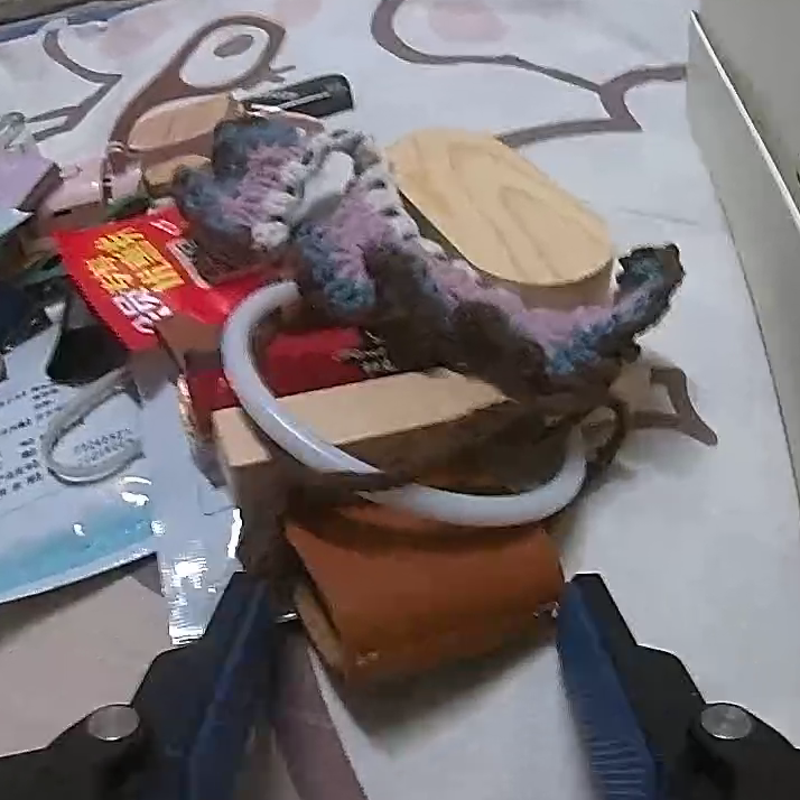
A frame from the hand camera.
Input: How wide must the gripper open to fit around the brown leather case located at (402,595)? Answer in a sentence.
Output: The brown leather case located at (402,595) is roughly 2.6 cm across.
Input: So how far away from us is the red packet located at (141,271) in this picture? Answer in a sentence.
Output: The distance from the camera to the red packet located at (141,271) is 17.7 cm.
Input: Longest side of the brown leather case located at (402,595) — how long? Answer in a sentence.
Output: Along its longest axis, the brown leather case located at (402,595) measures 4.8 cm.
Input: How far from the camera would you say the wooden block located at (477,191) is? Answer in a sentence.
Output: The camera sees the wooden block located at (477,191) at a depth of 19.1 cm.
